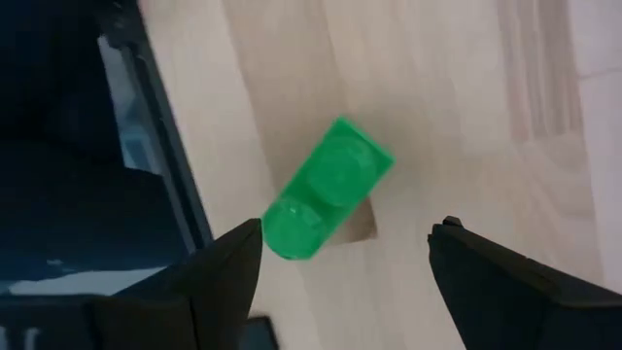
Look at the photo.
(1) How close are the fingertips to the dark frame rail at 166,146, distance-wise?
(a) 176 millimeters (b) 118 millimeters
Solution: b
